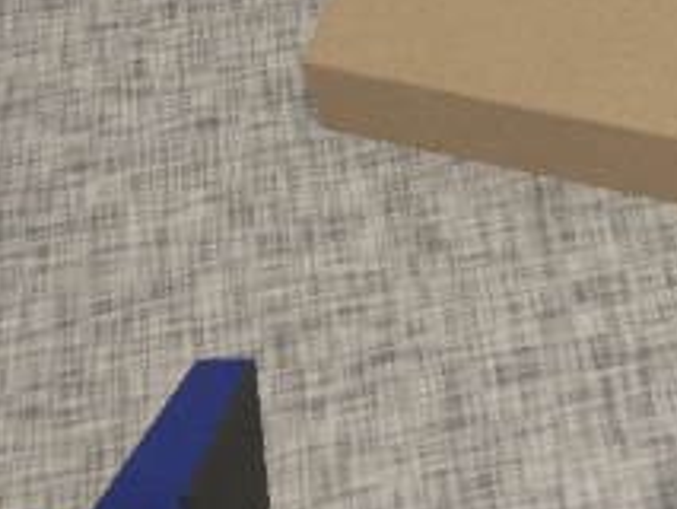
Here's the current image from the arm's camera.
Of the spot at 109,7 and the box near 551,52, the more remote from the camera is the spot at 109,7.
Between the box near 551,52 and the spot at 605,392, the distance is 0.10m.
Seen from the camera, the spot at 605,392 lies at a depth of 0.33m.
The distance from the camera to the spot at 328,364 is 0.35m.
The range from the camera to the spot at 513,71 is 0.34m.
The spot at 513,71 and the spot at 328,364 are 0.10m apart.
